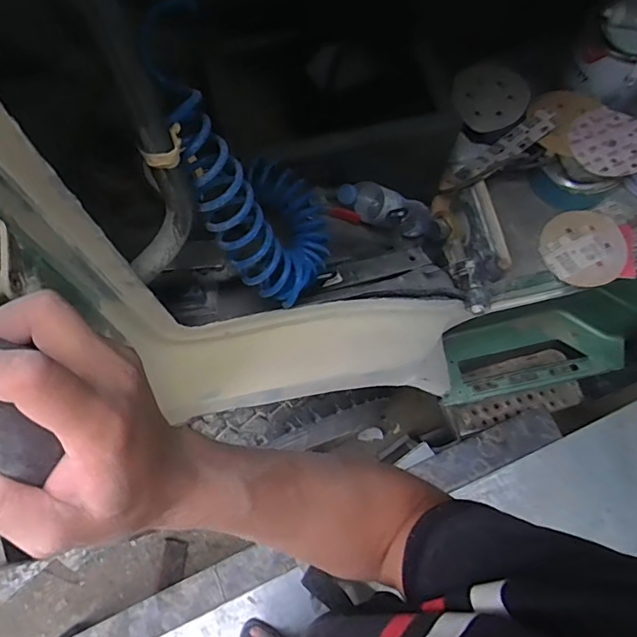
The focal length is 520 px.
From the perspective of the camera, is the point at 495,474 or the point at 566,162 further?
the point at 495,474

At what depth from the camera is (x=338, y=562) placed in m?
0.383

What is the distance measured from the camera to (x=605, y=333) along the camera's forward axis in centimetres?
134.4

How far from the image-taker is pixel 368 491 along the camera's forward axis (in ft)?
1.247

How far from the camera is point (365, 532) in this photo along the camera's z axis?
0.384m

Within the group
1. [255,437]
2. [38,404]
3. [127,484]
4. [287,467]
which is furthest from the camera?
[255,437]

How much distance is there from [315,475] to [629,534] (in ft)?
4.402

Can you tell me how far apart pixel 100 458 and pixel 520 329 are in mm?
1344

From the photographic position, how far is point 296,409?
1.269m

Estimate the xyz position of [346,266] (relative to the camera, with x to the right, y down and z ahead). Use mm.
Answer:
(41, -78, 790)

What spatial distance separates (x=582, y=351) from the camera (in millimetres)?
1321

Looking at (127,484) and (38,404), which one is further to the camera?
(127,484)

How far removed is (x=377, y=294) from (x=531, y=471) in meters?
0.989

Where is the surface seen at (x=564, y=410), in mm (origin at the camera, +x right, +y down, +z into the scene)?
(759, 285, 1652)

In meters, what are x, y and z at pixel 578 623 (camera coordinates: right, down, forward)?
(0.116, 0.136, 0.240)

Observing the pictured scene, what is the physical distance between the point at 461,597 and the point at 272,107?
75.3cm

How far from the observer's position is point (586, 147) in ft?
2.910

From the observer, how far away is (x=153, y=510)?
0.863 feet

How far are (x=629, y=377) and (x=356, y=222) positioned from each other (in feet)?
3.180

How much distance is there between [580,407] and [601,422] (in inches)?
9.91

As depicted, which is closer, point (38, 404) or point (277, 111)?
point (38, 404)

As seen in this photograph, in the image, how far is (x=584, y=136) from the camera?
89.1 cm

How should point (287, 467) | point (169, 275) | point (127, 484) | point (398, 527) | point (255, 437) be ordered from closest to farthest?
point (127, 484) → point (287, 467) → point (398, 527) → point (169, 275) → point (255, 437)
